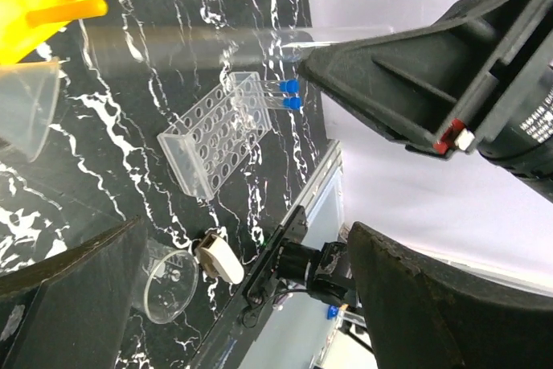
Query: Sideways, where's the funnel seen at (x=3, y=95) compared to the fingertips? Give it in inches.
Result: Relative to the jaws, the side-to-side position of the funnel seen at (x=3, y=95) is 5.9 in left.
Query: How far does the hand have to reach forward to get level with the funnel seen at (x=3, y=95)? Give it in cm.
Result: Depth-wise, along the approach, the funnel seen at (x=3, y=95) lies in front of the fingers by 9.4 cm.
